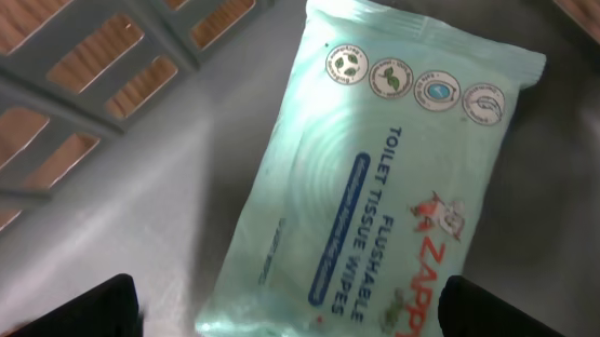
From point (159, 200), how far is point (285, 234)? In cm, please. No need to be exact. roughly 5 centimeters
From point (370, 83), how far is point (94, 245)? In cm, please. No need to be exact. roughly 12 centimeters
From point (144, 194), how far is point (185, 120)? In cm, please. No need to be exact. roughly 3 centimeters
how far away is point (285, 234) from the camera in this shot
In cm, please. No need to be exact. 11 centimeters or so.
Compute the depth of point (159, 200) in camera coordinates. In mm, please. The camera is 131 millimeters from point (159, 200).
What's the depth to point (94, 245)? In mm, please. That's 130 millimeters.
